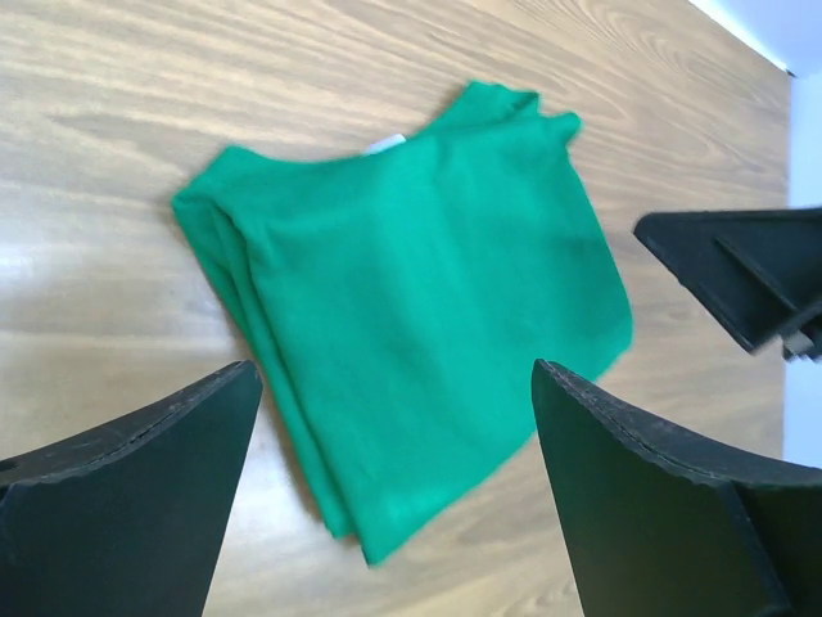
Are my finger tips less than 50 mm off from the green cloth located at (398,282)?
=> nope
